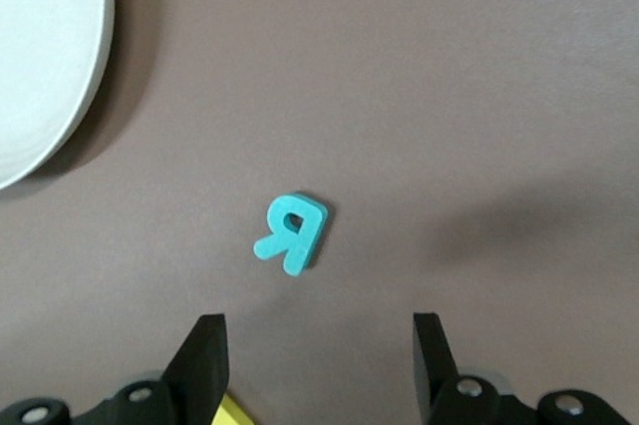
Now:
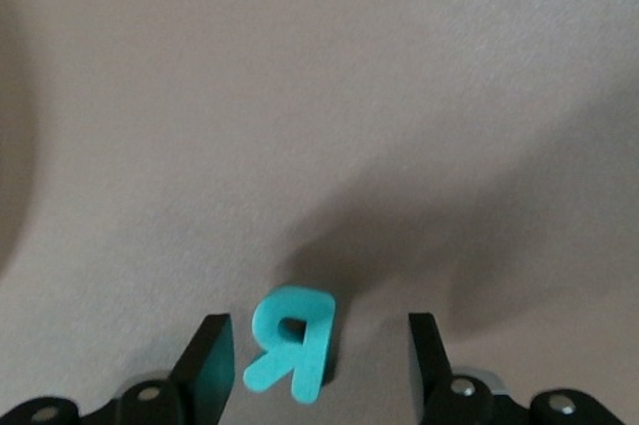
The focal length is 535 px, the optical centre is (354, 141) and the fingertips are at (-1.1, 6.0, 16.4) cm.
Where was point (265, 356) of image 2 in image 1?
[271, 236]
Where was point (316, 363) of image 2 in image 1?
[304, 249]
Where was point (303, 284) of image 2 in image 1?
[307, 194]
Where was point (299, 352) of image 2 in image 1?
[294, 239]
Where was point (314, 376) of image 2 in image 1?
[301, 258]
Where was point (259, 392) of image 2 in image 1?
[262, 260]
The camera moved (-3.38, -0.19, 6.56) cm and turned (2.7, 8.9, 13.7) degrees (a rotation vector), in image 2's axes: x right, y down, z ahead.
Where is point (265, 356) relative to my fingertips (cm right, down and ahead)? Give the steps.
In image 1: (271, 236)
Lens distortion: small
Without the rotation = (271, 236) rotated by (-2.7, -8.9, -13.7) degrees = (212, 294)
Disparity in y = 294 - 356 = -62 px
Pixels from centre = 294 - 141 = 153 px
Depth = (focal length * move down - pixels from centre * move ahead) / disparity = (535 * (-0.19) - 153 * 6.56) / (-62) = (-101.65 - 1003.68) / (-62) = -1105.33 / (-62) = 17.8 cm
Right of the camera = (x - centre x) * depth / focal length = (265 - 354) * 17.8 / 535 = -3.0 cm
Down from the camera = (y - centre y) * depth / focal length = (356 - 141) * 17.8 / 535 = 7.2 cm
From the fingertips = (right, down, depth) - fingertips = (-3.0, 7.2, 17.8) - (-1.1, 6.0, 16.4) = (-1.9, 1.2, 1.4) cm
Between the fingers? maybe
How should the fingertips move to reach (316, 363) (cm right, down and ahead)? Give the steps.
In image 1: (304, 249)
Lens distortion: small
Without the rotation = (304, 249) rotated by (-2.7, -8.9, -13.7) degrees = (249, 297)
Disparity in x = 249 - 316 = -67 px
Pixels from centre = 249 - 354 = -105 px
Depth = (focal length * move right - pixels from centre * move ahead) / disparity = (535 * (-3.38) - (-105) * 6.56) / (-67) = (-1808.3 - (-688.8)) / (-67) = -1119.5 / (-67) = 16.7 cm
Right of the camera = (x - centre x) * depth / focal length = (316 - 354) * 16.7 / 535 = -1.2 cm
Down from the camera = (y - centre y) * depth / focal length = (363 - 141) * 16.7 / 535 = 6.9 cm
From the fingertips = (right, down, depth) - fingertips = (-1.2, 6.9, 16.7) - (-1.1, 6.0, 16.4) = (-0.1, 0.9, 0.3) cm
Between the fingers? maybe
